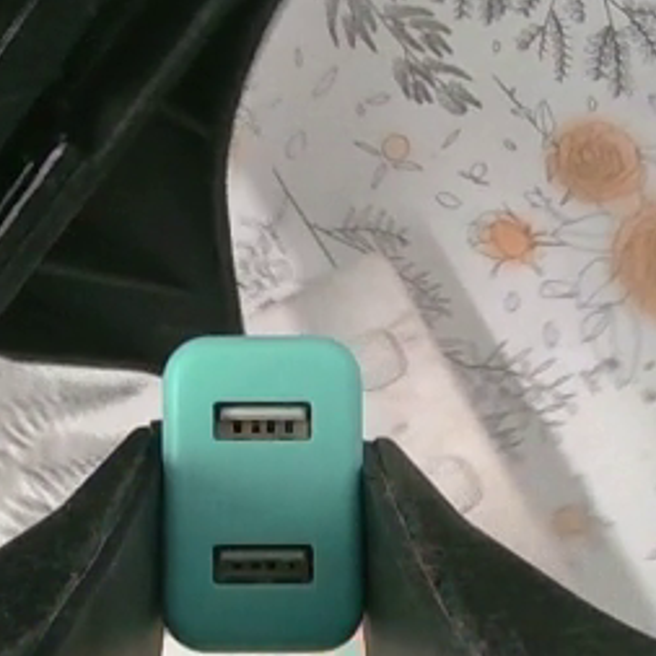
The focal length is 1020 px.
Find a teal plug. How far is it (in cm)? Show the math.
Position in the image: (263, 486)
Endpoints: (263, 338), (263, 652)
Size in pixels = 652 - 338 = 314 px
True size ~ 3.9 cm
Depth = focal length * true size / size in pixels = 1020 * 3.9 / 314 = 12.7 cm
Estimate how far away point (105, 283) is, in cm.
22.0
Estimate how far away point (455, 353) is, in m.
0.324
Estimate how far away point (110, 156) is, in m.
0.185
